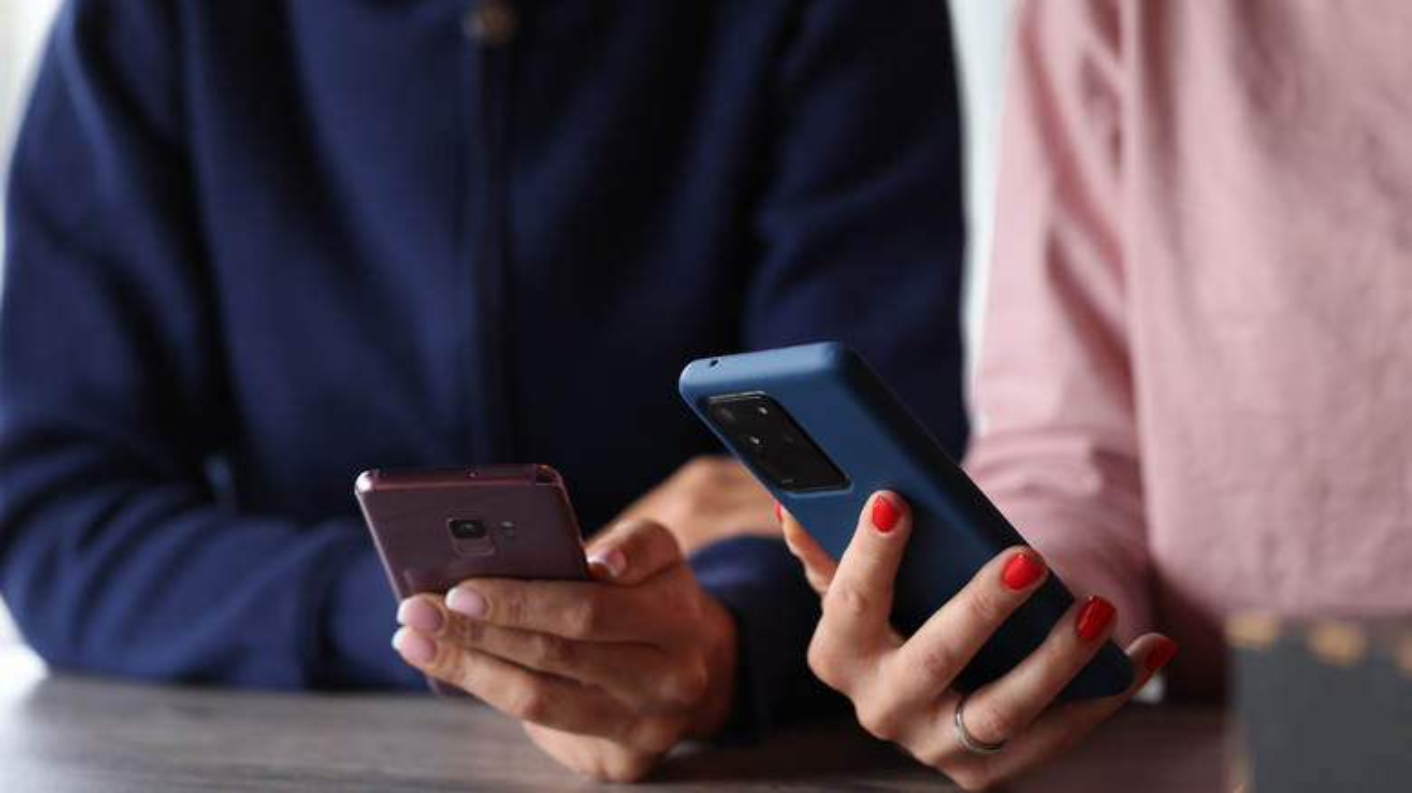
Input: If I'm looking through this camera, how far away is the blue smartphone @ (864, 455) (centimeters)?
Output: 60.1 centimeters
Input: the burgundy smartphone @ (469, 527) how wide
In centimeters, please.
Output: 6.9 centimeters
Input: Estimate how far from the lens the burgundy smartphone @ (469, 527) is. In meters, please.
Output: 0.679 meters
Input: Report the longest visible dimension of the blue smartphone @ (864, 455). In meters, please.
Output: 0.152 meters
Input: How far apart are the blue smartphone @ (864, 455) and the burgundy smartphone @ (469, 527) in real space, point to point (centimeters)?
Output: 14.8 centimeters
